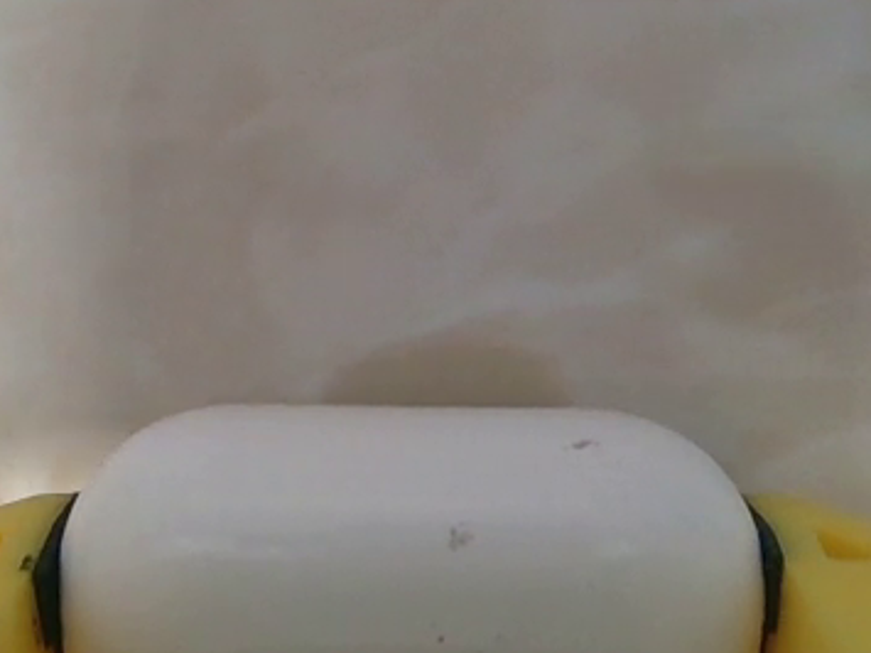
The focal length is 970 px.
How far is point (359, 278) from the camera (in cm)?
10.0
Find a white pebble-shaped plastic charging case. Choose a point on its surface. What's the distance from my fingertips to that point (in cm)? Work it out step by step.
Where the fingertips would meet: pixel (411, 554), depth ≈ 9.3 cm
White pebble-shaped plastic charging case: pixel (303, 585), depth ≈ 6.8 cm
Ahead = object depth - fingertip depth = 6.8 - 9.3 = -2.5 cm
Right of the fingertips ≈ -0.8 cm
Down from the fingertips ≈ -0.7 cm
Distance = √(ahead² + right² + down²) = √((-2.5)² + (-0.8)² + (-0.7)²) = 2.7 cm
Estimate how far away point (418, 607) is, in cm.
6.7
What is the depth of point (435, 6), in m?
0.09
